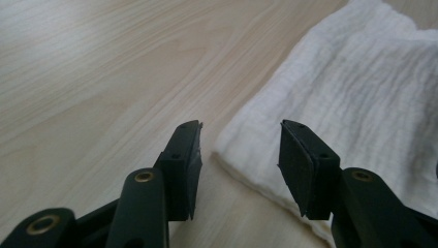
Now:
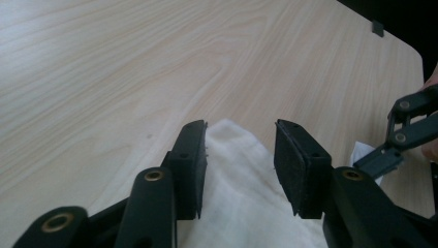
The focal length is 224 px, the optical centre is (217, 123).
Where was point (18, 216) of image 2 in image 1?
[135, 80]
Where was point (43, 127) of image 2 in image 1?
[143, 31]
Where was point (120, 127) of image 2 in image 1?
[196, 35]
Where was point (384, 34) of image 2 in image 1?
out of view
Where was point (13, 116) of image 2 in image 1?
[122, 22]
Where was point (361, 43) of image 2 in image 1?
out of view
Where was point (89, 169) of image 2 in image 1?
[177, 59]
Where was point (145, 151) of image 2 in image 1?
[216, 52]
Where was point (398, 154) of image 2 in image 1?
moved
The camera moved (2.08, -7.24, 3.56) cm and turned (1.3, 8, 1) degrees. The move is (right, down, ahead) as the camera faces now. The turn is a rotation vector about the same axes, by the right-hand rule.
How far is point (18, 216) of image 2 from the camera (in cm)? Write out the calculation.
Match in image 1: (135, 80)
Lens distortion: small
With the camera's turn undone = (135, 80) rotated by (-1.3, -8, -1) degrees = (97, 84)
Parallax in y = 84 - 216 = -132 px
Pixels from centre = 84 - 123 = -39 px
Depth = (focal length * move down - pixels from centre * move ahead) / parallax = (224 * (-7.24) - (-39) * 3.56) / (-132) = (-1621.76 - (-138.84)) / (-132) = -1482.92 / (-132) = 11.2 cm
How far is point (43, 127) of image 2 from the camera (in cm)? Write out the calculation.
Match in image 1: (143, 31)
Lens distortion: small
With the camera's turn undone = (143, 31) rotated by (-1.3, -8, -1) degrees = (106, 33)
Parallax in y = 33 - 127 = -94 px
Pixels from centre = 33 - 123 = -90 px
Depth = (focal length * move down - pixels from centre * move ahead) / parallax = (224 * (-7.24) - (-90) * 3.56) / (-94) = (-1621.76 - (-320.4)) / (-94) = -1301.36 / (-94) = 13.8 cm
